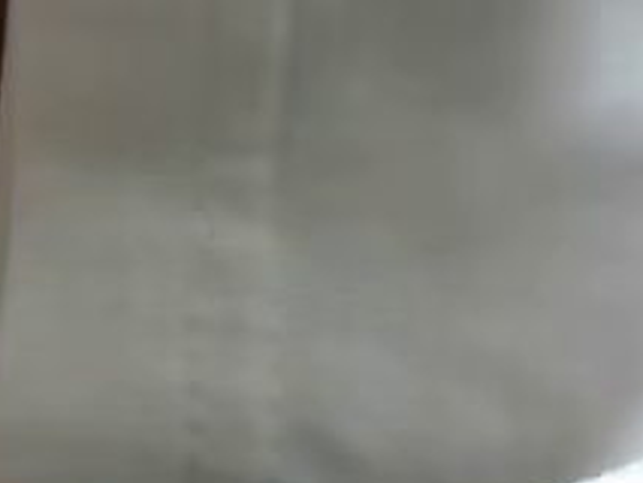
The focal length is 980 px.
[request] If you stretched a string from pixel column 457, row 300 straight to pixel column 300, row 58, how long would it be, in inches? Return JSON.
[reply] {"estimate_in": 1.0}
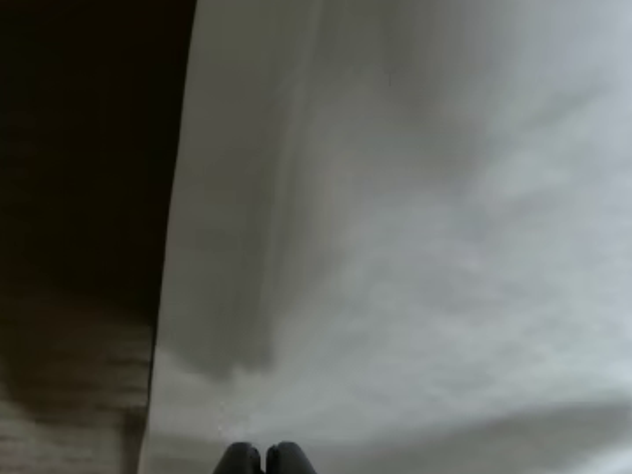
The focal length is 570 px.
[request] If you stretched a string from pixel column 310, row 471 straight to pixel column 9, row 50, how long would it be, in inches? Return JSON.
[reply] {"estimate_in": 3.1}
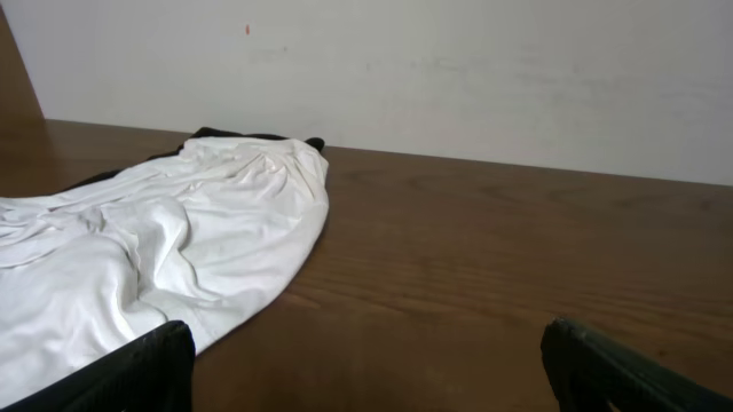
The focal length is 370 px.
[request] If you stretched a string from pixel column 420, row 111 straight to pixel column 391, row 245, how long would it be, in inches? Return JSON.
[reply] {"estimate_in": 10.8}
